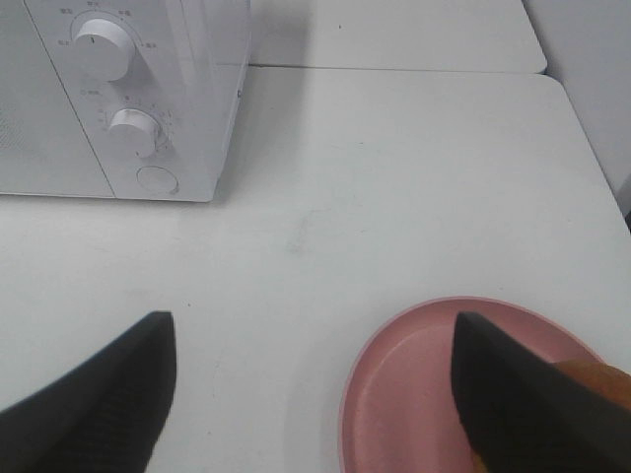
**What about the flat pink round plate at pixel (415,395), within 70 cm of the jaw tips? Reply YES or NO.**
YES

